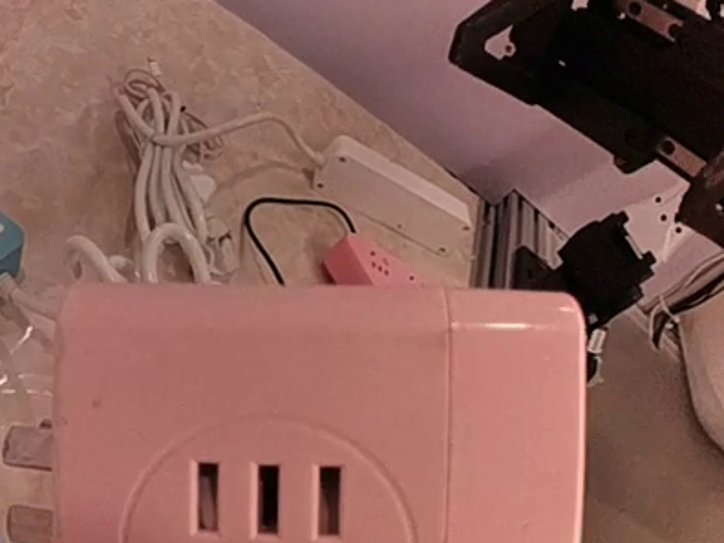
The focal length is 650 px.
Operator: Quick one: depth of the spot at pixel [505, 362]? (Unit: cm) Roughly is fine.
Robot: 7 centimeters
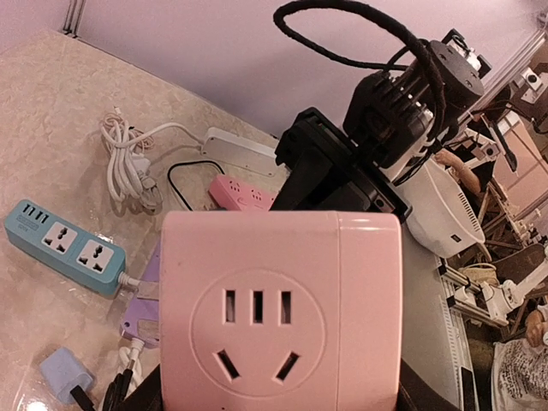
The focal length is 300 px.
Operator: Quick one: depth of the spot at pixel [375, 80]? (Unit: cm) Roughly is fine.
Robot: 11 centimeters
